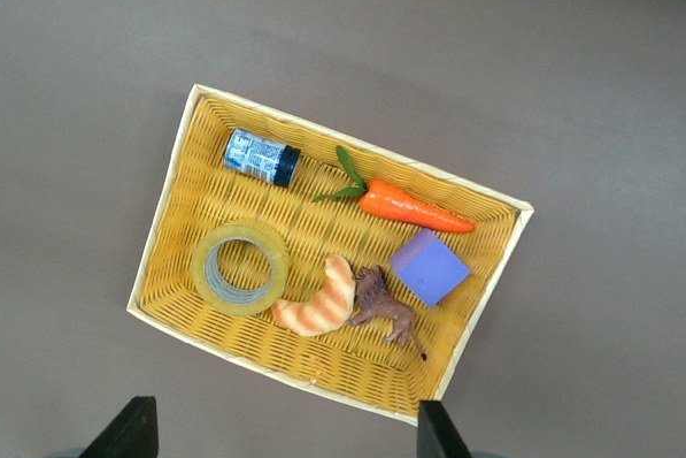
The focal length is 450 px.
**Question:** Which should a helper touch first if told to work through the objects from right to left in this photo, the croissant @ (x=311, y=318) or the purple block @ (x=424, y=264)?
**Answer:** the purple block

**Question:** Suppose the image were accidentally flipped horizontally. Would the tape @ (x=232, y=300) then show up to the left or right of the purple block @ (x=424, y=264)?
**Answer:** right

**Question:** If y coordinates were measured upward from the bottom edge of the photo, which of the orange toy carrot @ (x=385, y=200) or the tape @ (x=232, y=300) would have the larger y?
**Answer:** the orange toy carrot

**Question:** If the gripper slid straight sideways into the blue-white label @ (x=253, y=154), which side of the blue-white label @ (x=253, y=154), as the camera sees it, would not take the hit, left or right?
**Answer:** left

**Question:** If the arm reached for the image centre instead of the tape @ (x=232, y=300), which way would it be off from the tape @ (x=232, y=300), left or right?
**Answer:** right

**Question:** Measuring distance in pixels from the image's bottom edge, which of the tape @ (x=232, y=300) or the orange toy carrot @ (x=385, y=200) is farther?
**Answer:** the orange toy carrot

